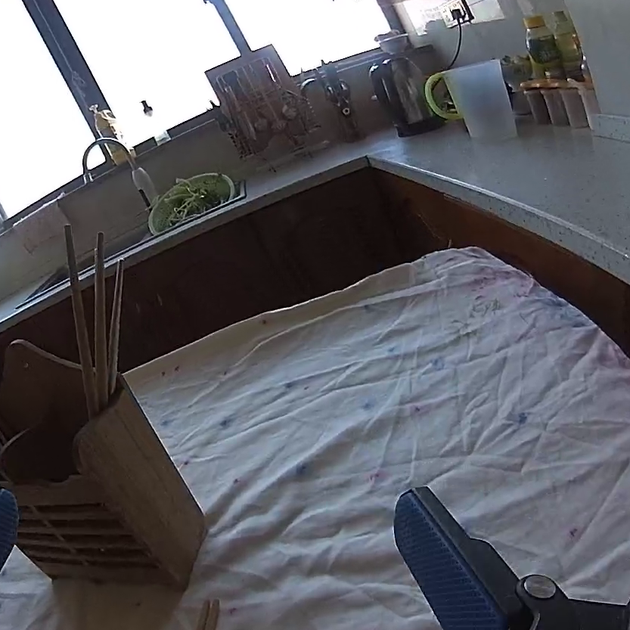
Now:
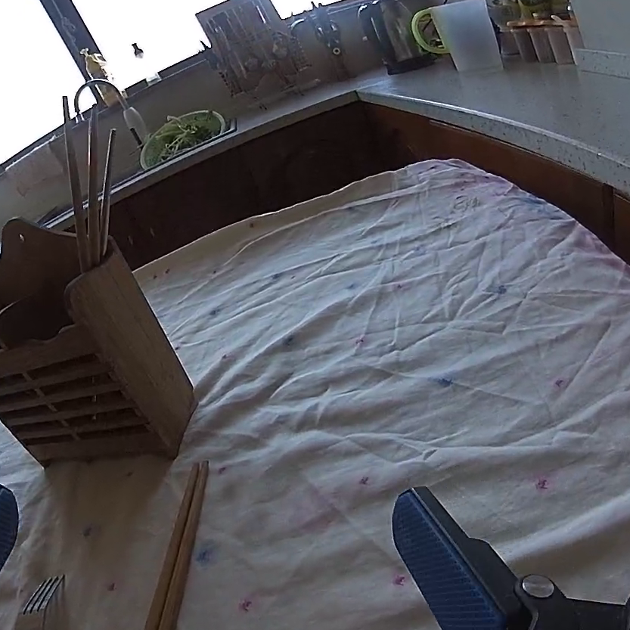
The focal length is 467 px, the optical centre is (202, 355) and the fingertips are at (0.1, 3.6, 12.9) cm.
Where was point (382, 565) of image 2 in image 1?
out of view
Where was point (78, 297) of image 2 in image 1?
[86, 450]
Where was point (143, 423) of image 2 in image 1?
[153, 562]
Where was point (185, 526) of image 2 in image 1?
out of view
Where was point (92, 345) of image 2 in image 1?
[101, 495]
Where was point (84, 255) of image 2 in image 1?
[91, 393]
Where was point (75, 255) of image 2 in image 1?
[81, 390]
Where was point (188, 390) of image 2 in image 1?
[198, 519]
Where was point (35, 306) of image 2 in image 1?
[41, 435]
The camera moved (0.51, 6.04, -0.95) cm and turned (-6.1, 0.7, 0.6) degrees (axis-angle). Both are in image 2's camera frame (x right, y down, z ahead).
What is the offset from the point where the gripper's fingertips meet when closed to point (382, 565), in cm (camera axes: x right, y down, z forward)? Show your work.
In image 1: out of view, so can't triangulate
Depth by eye ≈ 18.8 cm
Right of the camera ≈ 8.3 cm
Down from the camera ≈ 9.7 cm
Offset = (right, down, depth) - fingertips = (8.3, 9.7, 18.8) - (0.1, 3.6, 12.9) = (8.2, 6.1, 5.9) cm
Between the fingers? no
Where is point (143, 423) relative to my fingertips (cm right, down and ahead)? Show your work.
In image 1: (153, 562)
Lens distortion: too large to triangulate
Depth by eye ≈ 30.9 cm
Right of the camera = (x - centre x) · depth / focal length = (143 - 202) · 30.9 / 467 = -3.9 cm
Down from the camera = (y - centre y) · depth / focal length = (423 - 355) · 30.9 / 467 = 4.5 cm
Offset = (right, down, depth) - fingertips = (-3.9, 4.5, 30.9) - (0.1, 3.6, 12.9) = (-4.0, 0.9, 18.0) cm
Between the fingers? no
